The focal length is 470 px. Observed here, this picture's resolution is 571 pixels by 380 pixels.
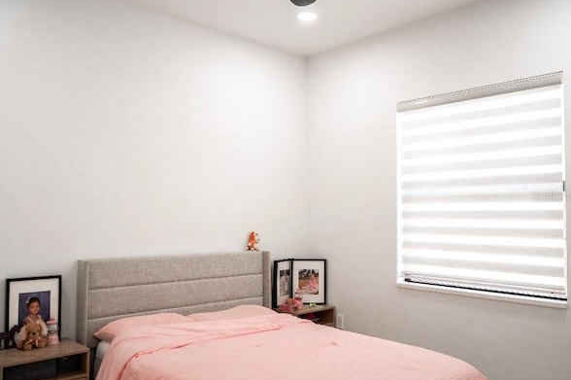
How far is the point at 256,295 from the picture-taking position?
4013 millimetres

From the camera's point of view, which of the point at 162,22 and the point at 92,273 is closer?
the point at 92,273

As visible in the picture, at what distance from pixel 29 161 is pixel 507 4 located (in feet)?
11.0

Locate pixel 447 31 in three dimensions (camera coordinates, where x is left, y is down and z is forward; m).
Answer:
(-1.24, -1.21, 3.65)

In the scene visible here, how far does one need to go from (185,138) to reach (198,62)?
648mm

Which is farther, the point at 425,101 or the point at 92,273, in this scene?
the point at 425,101

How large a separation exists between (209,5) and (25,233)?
206 centimetres

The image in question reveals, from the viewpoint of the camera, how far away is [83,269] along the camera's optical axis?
9.99 feet

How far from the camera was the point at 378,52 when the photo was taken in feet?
13.5

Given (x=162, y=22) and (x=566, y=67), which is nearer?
(x=566, y=67)

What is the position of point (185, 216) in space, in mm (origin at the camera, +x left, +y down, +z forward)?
(788, 208, 3726)

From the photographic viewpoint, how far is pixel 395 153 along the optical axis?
3.93 meters

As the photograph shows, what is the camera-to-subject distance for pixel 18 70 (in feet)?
9.69

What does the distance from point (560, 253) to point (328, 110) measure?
2305 millimetres

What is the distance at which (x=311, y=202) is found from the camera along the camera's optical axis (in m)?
4.65

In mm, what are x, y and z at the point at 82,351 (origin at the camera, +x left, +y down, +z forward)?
(1185, 939, 2723)

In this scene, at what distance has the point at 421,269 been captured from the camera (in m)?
3.77

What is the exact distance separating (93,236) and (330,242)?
213cm

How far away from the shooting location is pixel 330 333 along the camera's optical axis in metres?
3.14

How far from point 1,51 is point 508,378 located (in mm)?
3901

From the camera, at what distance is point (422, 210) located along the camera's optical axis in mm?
3774
